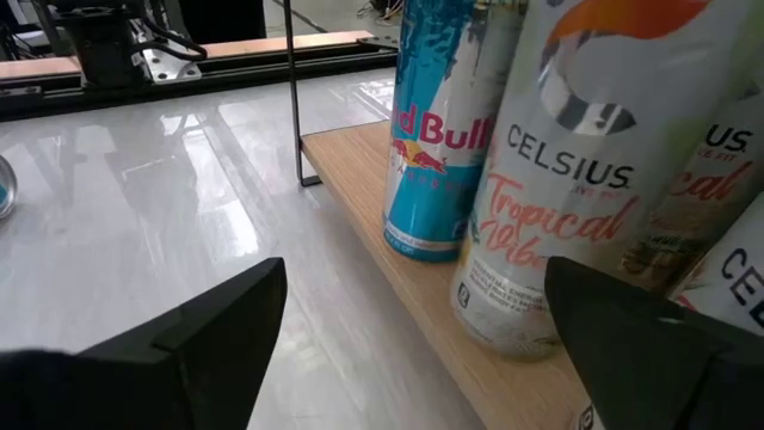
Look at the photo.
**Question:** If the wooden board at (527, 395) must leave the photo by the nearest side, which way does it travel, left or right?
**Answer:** right

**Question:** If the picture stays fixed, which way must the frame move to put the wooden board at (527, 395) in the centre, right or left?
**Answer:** right

